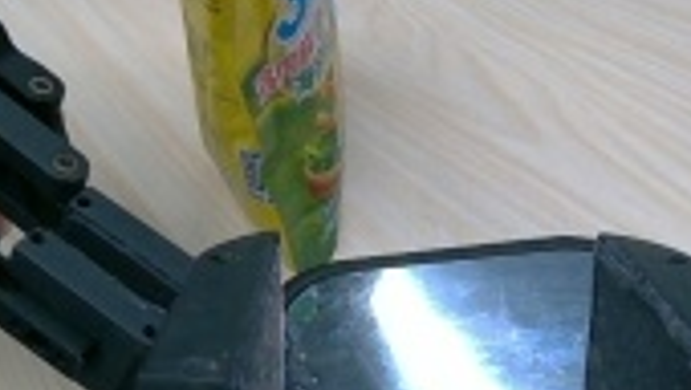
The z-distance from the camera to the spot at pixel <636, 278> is 3.6 in.
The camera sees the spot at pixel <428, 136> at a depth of 13.1 in.
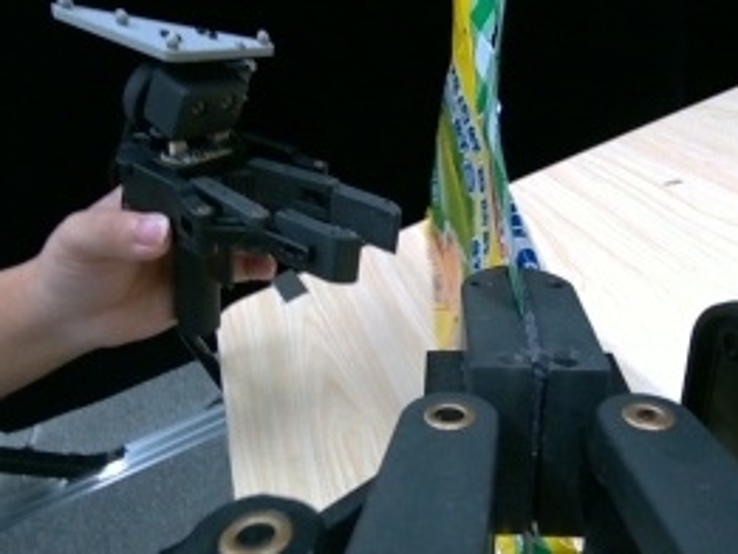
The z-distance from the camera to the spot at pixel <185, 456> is 52.6 in.
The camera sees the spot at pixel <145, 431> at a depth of 56.7 in.
